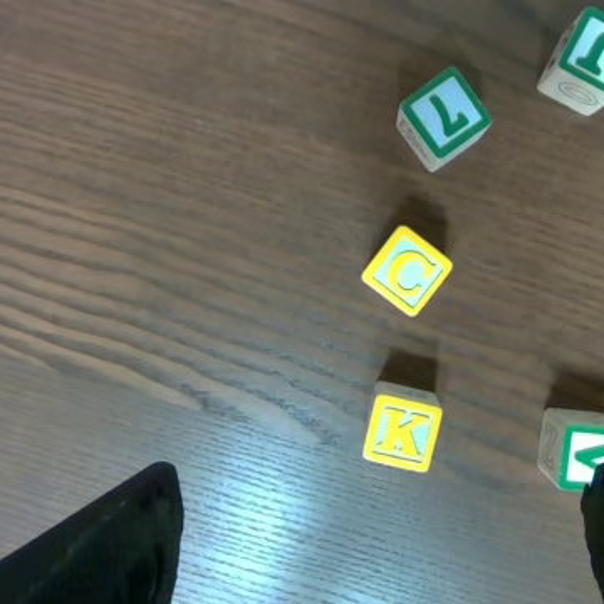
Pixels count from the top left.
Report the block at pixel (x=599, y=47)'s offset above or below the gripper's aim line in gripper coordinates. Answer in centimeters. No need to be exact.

7cm up

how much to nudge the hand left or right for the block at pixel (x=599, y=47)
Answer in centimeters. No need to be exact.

10cm right

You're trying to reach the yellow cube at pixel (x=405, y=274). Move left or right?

Right

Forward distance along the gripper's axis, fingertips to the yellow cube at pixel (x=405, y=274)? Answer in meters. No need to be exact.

0.15m

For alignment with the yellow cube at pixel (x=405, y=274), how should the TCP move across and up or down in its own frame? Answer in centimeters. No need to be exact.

1cm right; 2cm down

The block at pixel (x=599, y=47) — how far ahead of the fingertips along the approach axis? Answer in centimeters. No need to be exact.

19cm

